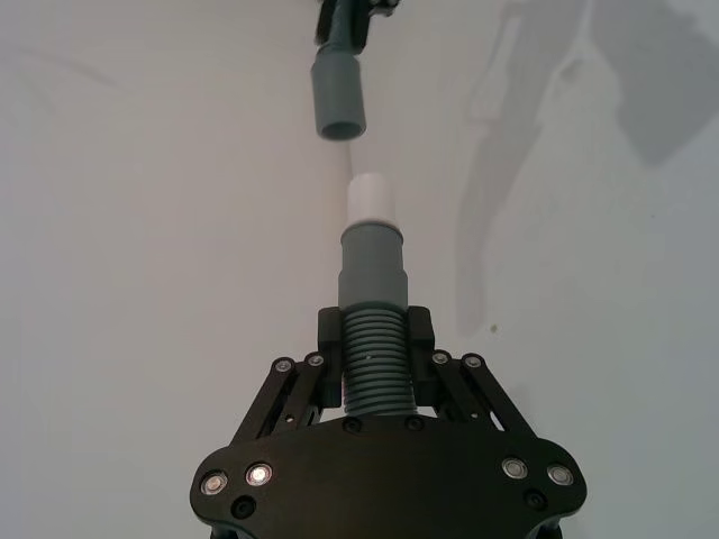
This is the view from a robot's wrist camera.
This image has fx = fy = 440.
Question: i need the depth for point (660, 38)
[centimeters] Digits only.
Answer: 26.3

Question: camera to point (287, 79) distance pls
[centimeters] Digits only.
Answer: 63.5

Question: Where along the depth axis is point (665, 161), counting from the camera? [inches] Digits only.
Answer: 9.3

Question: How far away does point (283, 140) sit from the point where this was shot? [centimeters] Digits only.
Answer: 59.3

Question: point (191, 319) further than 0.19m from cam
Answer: yes

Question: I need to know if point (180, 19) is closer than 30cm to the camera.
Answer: no

